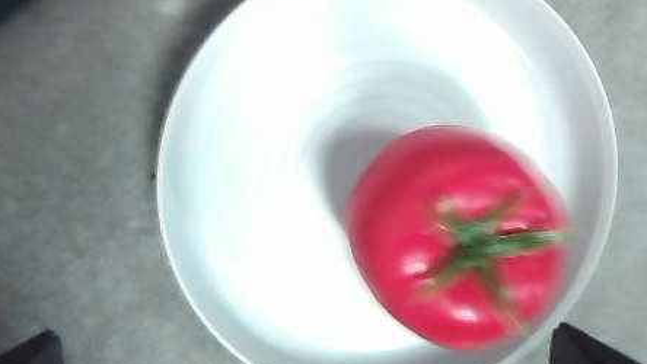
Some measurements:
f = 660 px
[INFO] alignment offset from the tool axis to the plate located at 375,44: 26 millimetres to the right, then 31 millimetres up.
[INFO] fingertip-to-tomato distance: 113 millimetres.
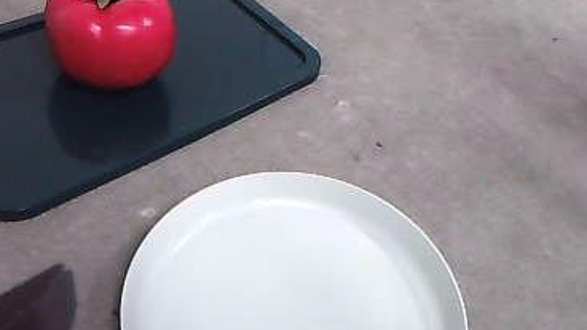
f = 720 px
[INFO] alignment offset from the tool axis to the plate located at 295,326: 28 millimetres to the left, then 181 millimetres down.
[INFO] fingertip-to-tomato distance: 382 millimetres.
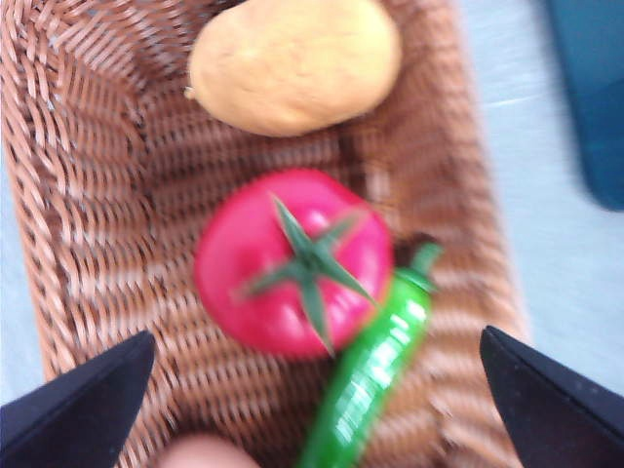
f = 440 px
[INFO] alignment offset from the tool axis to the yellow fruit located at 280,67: 17 millimetres to the left, then 71 millimetres up.
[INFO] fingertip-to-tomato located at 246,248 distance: 60 millimetres.
